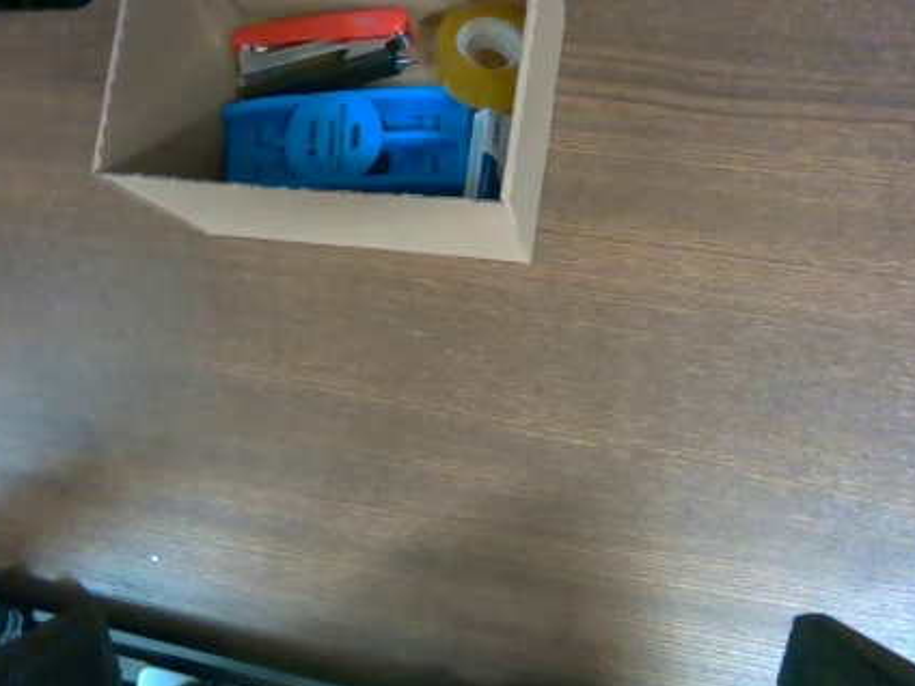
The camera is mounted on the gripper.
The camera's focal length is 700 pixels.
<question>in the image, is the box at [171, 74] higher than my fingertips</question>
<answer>yes</answer>
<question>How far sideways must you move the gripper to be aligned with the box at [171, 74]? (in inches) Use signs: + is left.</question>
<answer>+5.7</answer>
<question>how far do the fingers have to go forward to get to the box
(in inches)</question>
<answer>12.5</answer>
